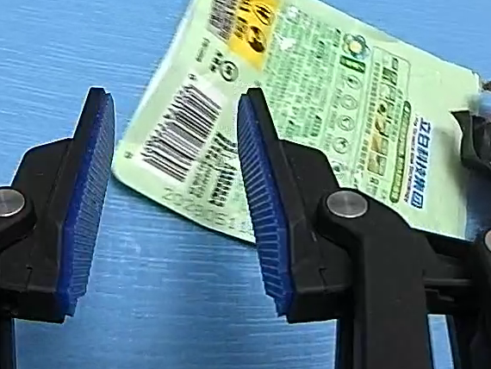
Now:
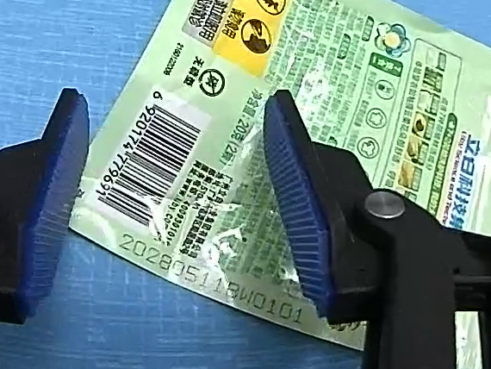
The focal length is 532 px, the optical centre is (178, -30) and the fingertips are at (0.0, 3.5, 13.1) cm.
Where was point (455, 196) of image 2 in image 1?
[415, 165]
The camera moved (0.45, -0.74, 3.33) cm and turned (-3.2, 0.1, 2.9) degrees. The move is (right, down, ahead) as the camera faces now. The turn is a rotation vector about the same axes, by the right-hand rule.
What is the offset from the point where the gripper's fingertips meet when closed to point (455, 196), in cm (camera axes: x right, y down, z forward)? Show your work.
In image 1: (415, 165)
Lens distortion: too large to triangulate
Estimated depth ~ 12.6 cm
Right of the camera ~ 7.8 cm
Down from the camera ~ 6.4 cm
From the fingertips = (right, down, depth) - fingertips = (7.8, 6.4, 12.6) - (0.0, 3.5, 13.1) = (7.8, 2.9, -0.5) cm
Would the fingertips close on that exact spot? no
